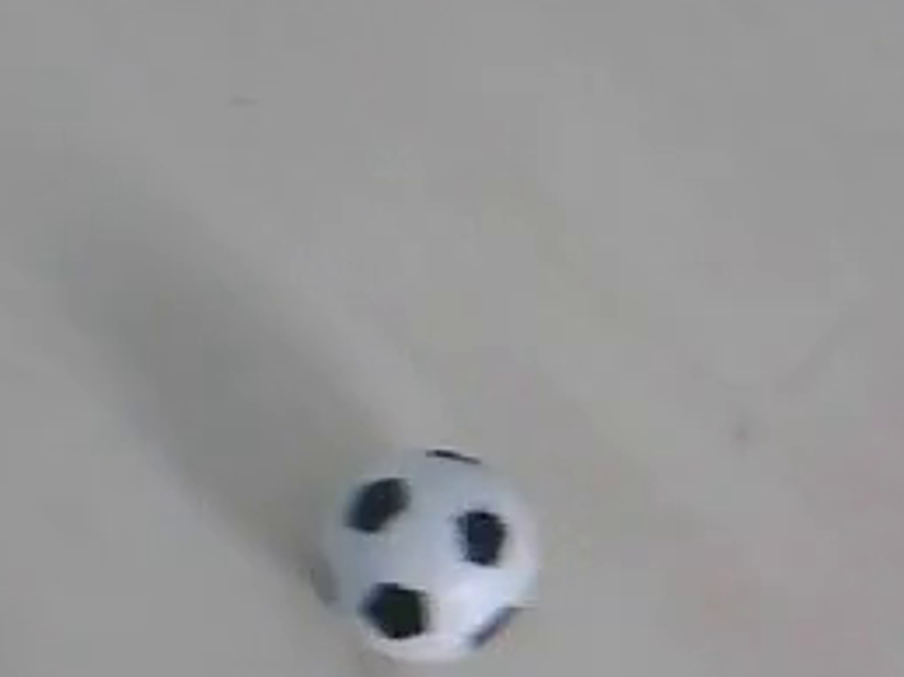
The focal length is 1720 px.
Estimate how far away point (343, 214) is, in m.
0.33
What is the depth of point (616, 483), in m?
0.32
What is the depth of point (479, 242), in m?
0.33
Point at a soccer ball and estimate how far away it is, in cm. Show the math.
Pixel: (427, 546)
Opposite edges: (357, 628), (503, 482)
Apparent span = sqrt((503 - 357)^2 + (628 - 482)^2) = 206 px
Actual span: about 3.3 cm
Distance from the camera = focal length * actual span / apparent span = 1720 * 3.3 / 206 = 27.6 cm
